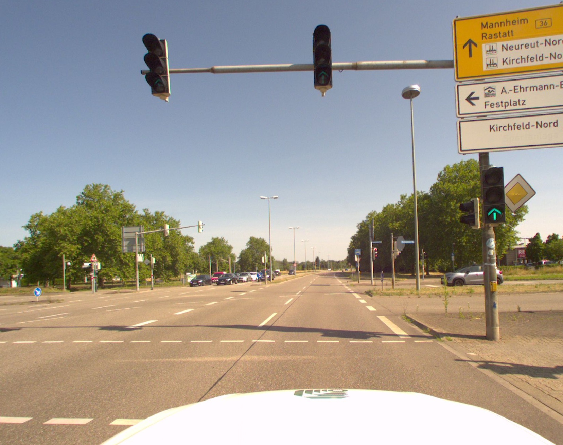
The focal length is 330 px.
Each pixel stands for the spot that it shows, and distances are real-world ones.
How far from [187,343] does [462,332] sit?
6.09 m

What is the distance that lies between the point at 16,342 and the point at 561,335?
1199 cm

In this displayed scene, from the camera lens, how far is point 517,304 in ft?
38.6

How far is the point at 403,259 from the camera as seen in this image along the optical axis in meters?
67.3

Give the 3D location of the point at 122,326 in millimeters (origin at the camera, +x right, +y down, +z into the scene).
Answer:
(-4565, 3016, 9823)

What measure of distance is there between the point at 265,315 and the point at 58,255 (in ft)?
148

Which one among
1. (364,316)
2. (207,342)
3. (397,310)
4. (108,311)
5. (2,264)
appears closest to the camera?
(207,342)

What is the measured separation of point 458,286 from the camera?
20.0m

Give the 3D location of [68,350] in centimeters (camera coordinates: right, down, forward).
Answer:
(-429, 259, 692)

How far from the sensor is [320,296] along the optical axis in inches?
718

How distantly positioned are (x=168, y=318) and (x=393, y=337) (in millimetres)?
7637

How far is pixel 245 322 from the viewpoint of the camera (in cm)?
964

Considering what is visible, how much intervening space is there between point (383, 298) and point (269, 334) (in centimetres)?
1032

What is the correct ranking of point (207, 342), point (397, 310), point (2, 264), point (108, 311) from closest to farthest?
1. point (207, 342)
2. point (397, 310)
3. point (108, 311)
4. point (2, 264)

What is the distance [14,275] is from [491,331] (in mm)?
88240

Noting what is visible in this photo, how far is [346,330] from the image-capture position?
795 centimetres

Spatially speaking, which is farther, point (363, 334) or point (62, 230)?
point (62, 230)

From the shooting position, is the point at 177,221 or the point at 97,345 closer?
the point at 97,345

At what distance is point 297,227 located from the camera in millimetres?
69255

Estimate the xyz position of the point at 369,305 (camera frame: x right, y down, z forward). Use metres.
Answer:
(3.74, 3.44, 13.20)

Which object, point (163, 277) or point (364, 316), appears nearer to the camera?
point (364, 316)

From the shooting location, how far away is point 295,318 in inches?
404

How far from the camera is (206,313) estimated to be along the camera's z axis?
39.7 ft
